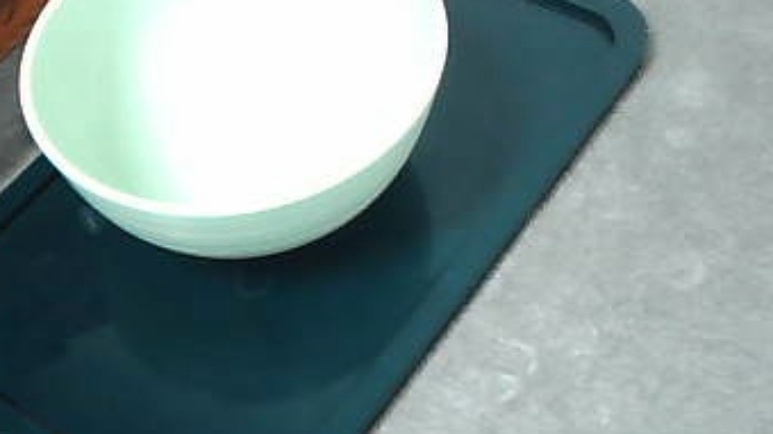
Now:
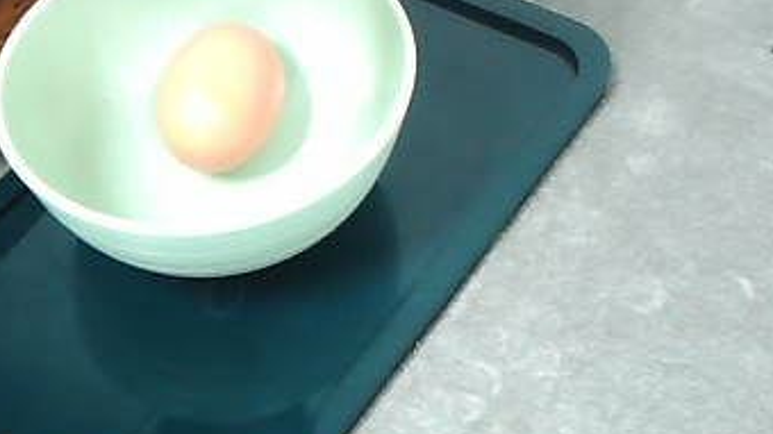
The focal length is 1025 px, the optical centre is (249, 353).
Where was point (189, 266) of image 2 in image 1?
[220, 248]
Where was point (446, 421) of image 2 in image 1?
[482, 401]
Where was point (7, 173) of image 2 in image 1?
[38, 158]
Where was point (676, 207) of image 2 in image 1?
[716, 181]
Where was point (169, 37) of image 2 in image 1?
[197, 18]
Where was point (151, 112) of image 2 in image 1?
[179, 94]
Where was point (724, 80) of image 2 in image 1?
[764, 50]
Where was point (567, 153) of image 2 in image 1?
[603, 127]
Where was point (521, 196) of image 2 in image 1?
[556, 172]
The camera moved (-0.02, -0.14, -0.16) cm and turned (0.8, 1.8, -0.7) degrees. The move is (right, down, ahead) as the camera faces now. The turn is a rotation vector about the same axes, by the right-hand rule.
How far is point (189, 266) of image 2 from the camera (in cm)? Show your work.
In image 1: (220, 248)
Lens distortion: small
Without the rotation = (220, 248) rotated by (-0.8, -1.8, 0.7) degrees = (189, 262)
Parallax in y = 262 - 266 = -4 px, too small to triangulate
Depth by eye ≈ 31.6 cm
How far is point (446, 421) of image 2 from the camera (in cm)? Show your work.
In image 1: (482, 401)
Lens distortion: small
Without the rotation = (482, 401) rotated by (-0.8, -1.8, 0.7) degrees = (448, 418)
Parallax in y = 418 - 421 = -3 px, too small to triangulate
Depth by eye ≈ 32.2 cm
